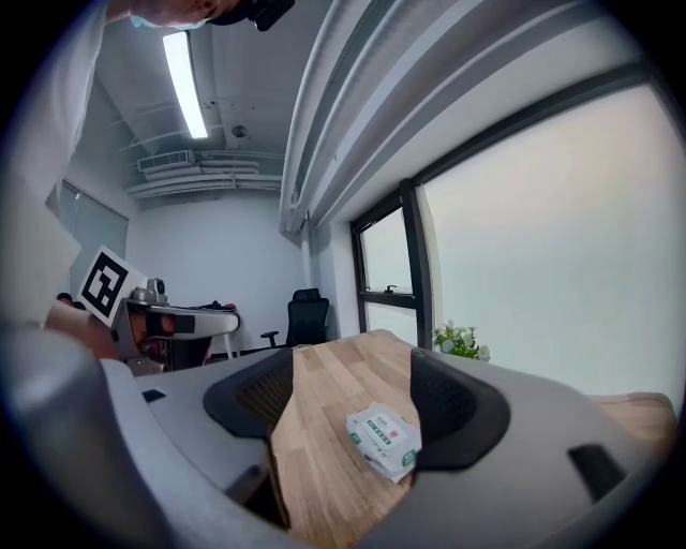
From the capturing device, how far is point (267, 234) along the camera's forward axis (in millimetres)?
2459

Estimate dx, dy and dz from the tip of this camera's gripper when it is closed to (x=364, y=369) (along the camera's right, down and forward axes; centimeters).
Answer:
(7.3, 33.7, 50.0)

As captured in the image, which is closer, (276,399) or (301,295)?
(276,399)

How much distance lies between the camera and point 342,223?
6.176 feet

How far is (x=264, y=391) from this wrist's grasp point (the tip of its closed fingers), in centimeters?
5.7

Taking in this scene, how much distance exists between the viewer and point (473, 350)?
0.38 m

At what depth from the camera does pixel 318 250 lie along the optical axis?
7.878 feet

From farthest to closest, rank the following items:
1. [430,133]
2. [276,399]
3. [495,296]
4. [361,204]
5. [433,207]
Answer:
[361,204]
[433,207]
[495,296]
[430,133]
[276,399]

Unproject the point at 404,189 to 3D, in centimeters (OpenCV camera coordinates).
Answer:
(40.7, -62.3, 107.3)

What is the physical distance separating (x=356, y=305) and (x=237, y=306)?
1834 mm

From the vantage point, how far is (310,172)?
116.3cm

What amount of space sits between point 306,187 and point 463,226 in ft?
4.33

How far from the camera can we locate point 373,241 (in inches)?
65.63

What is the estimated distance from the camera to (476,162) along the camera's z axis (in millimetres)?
653

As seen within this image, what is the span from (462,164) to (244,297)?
291.4 cm

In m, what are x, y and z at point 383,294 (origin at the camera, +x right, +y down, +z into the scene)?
(0.325, 0.190, 1.507)

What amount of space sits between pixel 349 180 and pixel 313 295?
52.68 inches

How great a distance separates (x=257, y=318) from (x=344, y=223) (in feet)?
6.38

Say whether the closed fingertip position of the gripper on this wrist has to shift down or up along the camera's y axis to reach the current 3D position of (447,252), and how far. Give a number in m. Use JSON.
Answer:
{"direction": "up", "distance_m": 0.192}

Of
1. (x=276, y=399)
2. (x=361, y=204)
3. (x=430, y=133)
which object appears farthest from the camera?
(x=361, y=204)

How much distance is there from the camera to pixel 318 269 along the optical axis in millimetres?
2447

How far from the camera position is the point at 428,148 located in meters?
0.71

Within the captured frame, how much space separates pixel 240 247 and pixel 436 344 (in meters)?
2.77

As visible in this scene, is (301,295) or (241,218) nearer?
(301,295)

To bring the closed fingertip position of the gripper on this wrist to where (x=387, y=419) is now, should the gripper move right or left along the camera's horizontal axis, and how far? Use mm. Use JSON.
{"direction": "right", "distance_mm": 97}

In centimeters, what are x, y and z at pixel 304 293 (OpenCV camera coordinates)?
(-54.7, 23.7, 196.8)

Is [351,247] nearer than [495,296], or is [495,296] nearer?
[495,296]
